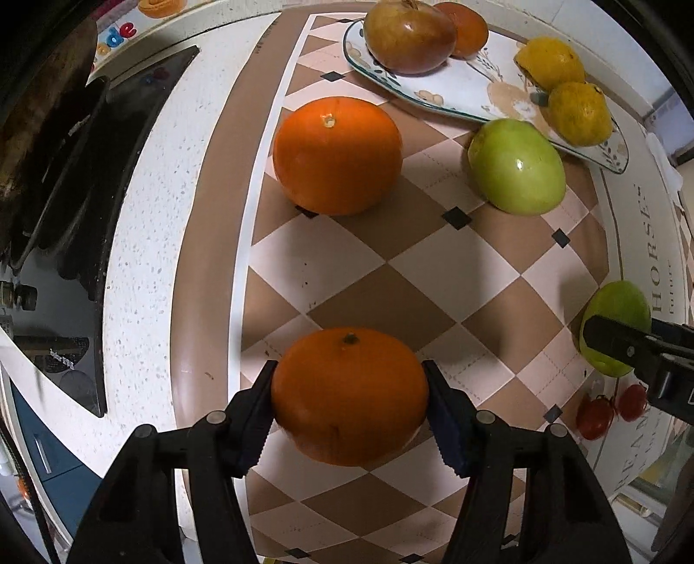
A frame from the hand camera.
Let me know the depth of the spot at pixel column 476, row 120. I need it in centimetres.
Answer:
11.6cm
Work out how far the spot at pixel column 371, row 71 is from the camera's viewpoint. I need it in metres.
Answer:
0.124m
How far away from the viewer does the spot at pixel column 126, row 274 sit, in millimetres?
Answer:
144mm
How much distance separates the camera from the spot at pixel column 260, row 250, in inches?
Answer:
5.5in
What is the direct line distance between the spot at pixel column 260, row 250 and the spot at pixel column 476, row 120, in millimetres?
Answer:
148mm
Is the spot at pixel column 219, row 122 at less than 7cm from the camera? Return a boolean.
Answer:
False
